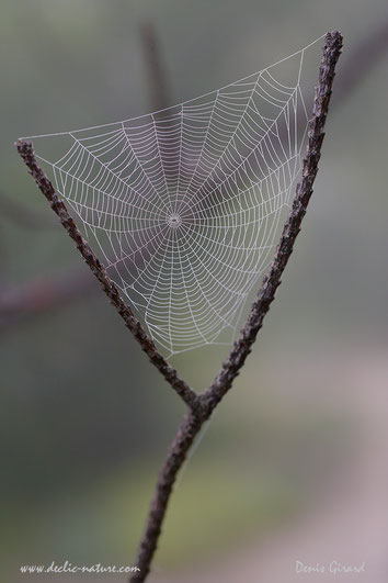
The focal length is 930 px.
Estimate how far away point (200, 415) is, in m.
0.304
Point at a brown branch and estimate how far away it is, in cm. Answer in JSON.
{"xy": [250, 326], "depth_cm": 28.8}
